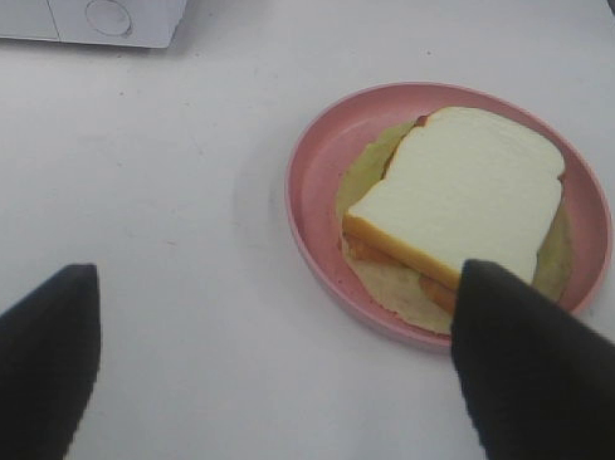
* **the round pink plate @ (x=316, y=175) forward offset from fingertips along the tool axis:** 31 cm
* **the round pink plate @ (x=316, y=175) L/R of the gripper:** right
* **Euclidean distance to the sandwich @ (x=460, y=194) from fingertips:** 29 cm
